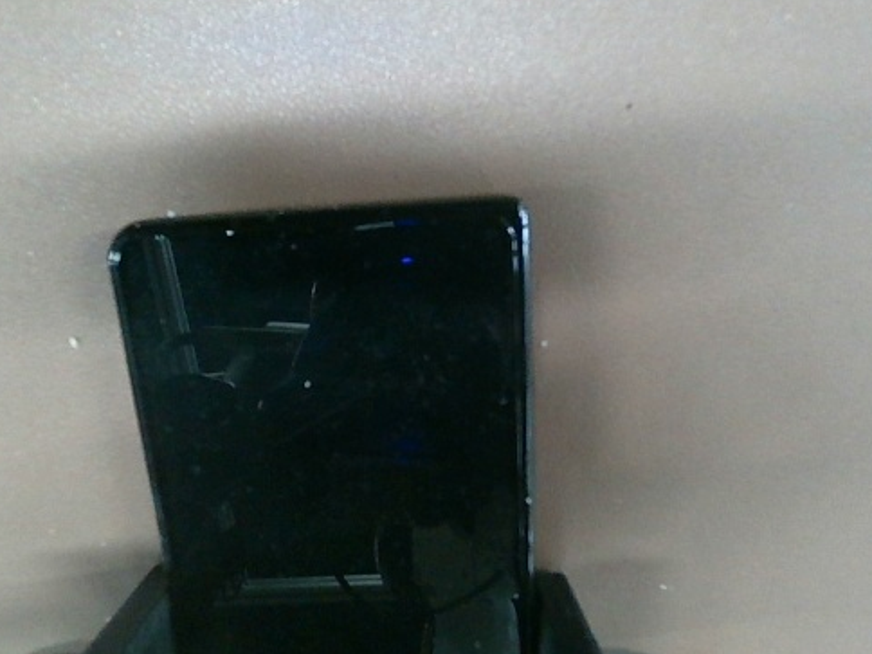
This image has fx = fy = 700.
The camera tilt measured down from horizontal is 74 deg.
